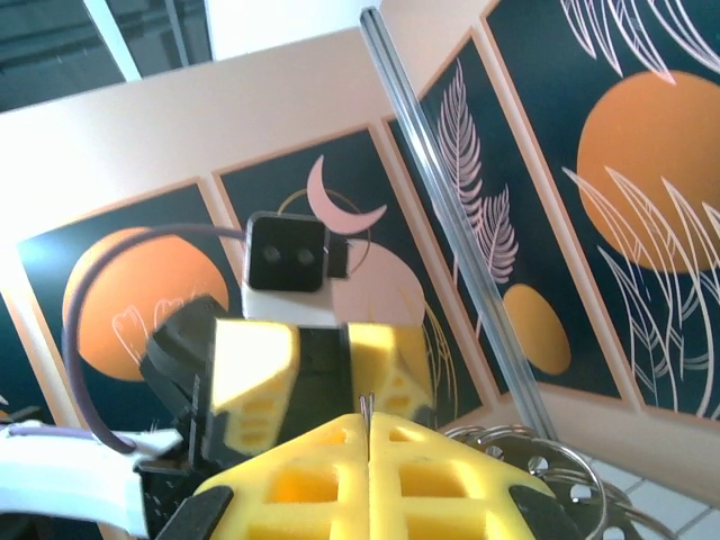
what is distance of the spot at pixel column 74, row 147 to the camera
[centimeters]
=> 75cm
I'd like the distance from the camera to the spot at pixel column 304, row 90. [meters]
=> 0.86m
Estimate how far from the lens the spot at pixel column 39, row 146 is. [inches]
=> 29in
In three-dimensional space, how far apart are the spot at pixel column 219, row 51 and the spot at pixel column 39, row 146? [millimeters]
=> 2256mm
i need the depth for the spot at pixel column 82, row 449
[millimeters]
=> 337mm
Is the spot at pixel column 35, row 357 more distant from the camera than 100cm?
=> no
